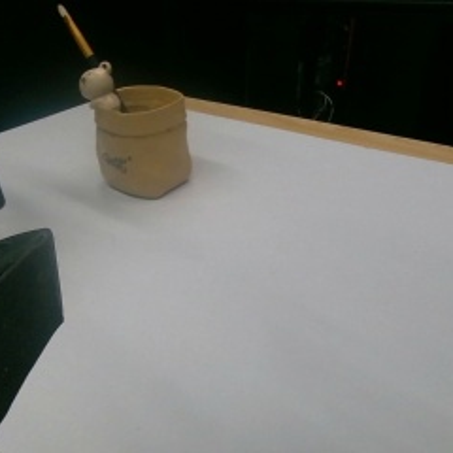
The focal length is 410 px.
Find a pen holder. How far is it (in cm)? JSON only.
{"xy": [140, 146], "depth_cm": 32.4}
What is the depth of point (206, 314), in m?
0.24
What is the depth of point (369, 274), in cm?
25.8
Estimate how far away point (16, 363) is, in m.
0.07
